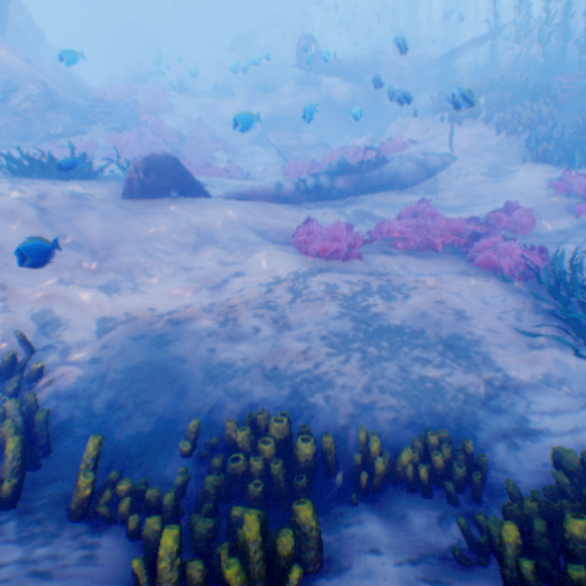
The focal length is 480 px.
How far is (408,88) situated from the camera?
1005 inches

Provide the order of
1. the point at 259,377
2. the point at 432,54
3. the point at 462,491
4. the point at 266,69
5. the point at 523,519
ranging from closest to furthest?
1. the point at 523,519
2. the point at 462,491
3. the point at 259,377
4. the point at 432,54
5. the point at 266,69

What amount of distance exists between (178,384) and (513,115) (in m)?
15.3

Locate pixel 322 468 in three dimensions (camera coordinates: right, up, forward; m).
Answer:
(0.34, -1.97, 5.37)

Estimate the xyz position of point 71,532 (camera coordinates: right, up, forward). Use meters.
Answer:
(-1.79, -1.95, 3.99)

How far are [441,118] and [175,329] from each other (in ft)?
47.6

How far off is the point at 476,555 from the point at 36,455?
14.7ft

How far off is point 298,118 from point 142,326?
2226 cm

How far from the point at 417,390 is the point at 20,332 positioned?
18.4 feet

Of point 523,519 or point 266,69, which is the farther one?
point 266,69

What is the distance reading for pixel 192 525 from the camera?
13.4ft

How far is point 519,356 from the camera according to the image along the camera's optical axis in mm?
7053

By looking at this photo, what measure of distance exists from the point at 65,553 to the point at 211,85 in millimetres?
38020

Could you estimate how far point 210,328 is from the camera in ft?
24.5

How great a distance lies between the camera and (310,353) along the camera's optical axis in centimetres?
703

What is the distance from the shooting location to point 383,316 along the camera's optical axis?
25.9 ft

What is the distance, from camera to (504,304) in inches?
325

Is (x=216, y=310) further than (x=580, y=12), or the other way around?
(x=580, y=12)

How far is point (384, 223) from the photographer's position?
988cm

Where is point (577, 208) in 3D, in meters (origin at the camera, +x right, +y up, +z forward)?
(6.51, 1.92, 10.58)

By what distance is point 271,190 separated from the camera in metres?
12.0

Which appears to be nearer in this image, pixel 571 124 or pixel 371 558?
pixel 371 558

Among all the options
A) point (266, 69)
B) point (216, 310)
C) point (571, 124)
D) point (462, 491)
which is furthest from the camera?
point (266, 69)
